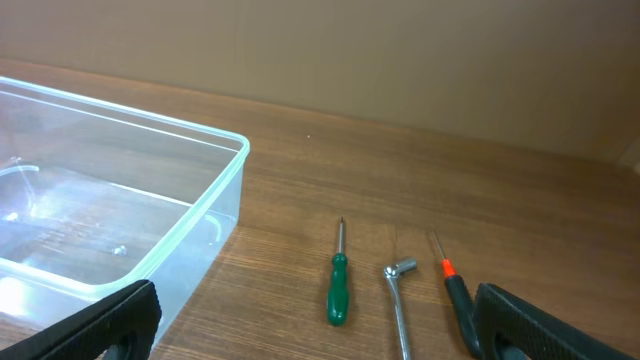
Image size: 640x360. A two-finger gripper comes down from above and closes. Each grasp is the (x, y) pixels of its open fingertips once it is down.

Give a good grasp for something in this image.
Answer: [[314, 286], [357, 291]]

